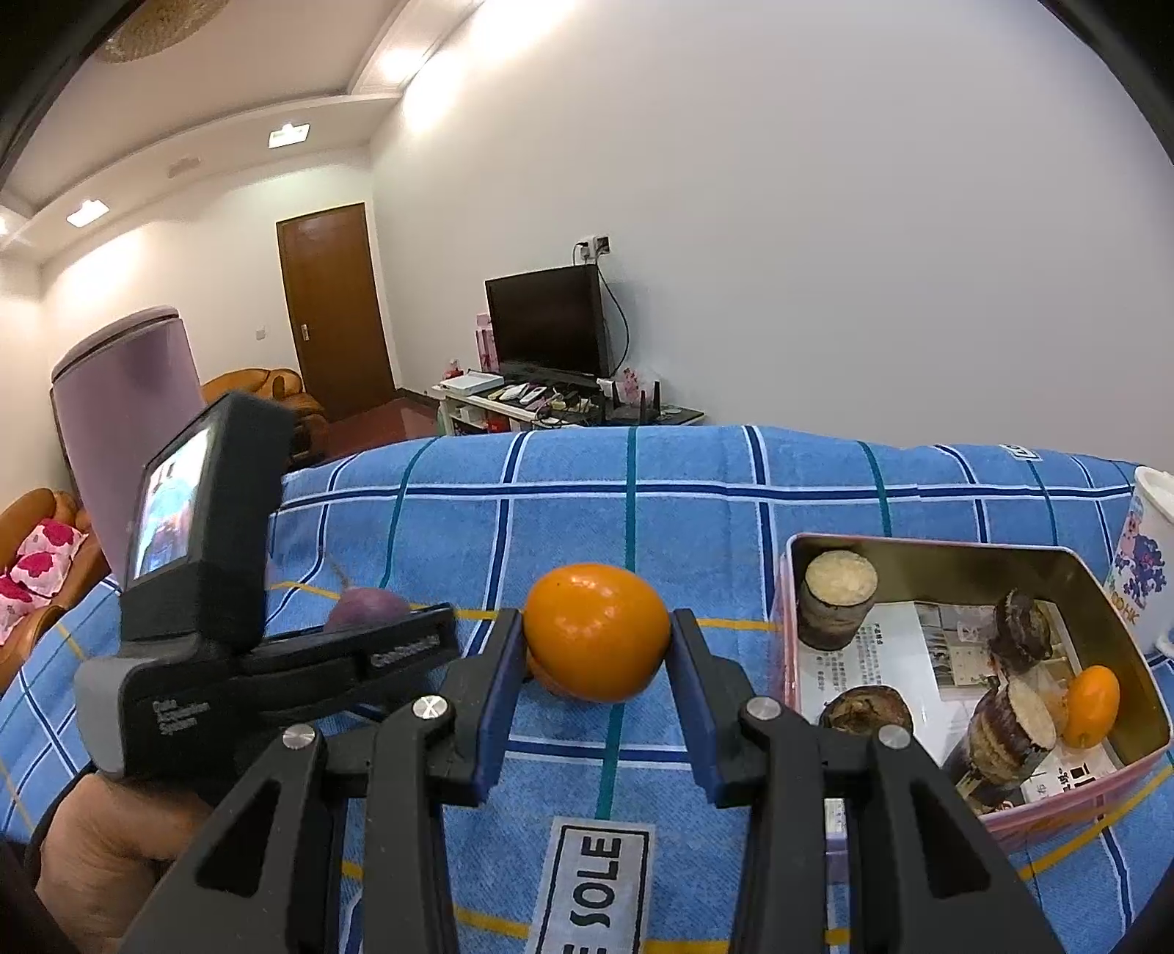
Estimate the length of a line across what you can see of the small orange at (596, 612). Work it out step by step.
Physical span ≈ 3.4 cm
Edge pixels: (589, 700), (601, 564)
Span in pixels = √((601 - 589)² + (700 - 564)²) = 137 px
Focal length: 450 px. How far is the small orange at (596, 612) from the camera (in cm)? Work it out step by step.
Distance from the camera = focal length · physical span / span in pixels = 450 · 3.4 / 137 = 11.2 cm
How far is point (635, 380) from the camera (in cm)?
160.8
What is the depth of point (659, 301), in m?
1.50
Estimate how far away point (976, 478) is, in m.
0.22
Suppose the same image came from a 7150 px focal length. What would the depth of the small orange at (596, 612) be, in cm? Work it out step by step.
Distance from the camera = focal length · physical span / span in pixels = 7150 · 3.4 / 137 = 177.4 cm
